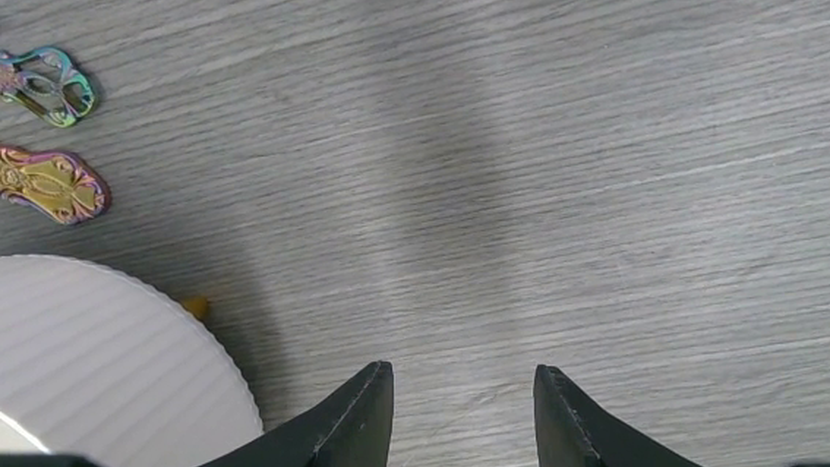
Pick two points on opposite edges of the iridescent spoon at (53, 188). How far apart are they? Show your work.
True size ≈ 2.5 cm
Endpoints: (50, 217), (57, 151)
Apparent size = √((57 - 50)² + (217 - 151)²) = 66 px
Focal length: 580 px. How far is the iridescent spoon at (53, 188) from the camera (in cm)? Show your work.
Depth = focal length × true size / apparent size = 580 × 2.5 / 66 = 22.0 cm
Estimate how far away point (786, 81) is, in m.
0.176
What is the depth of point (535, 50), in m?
0.180
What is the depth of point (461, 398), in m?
0.225
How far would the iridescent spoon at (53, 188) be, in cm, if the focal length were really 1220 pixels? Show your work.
Depth = focal length × true size / apparent size = 1220 × 2.5 / 66 = 46.2 cm
